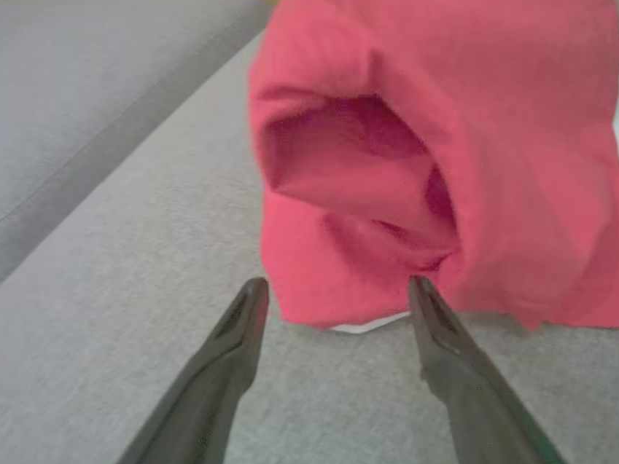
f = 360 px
> So how far away from us is the point at [606, 263] in this picture?
A) 22.0 centimetres B) 14.0 centimetres C) 9.0 centimetres
B
> Distance, the point at [281, 427] to the point at [140, 123]?
A) 73.4 centimetres B) 124.8 centimetres C) 43.2 centimetres
C
> What's the camera's distance to the point at [281, 427]?
A) 58.9 centimetres B) 36.3 centimetres C) 13.8 centimetres D) 22.3 centimetres
C
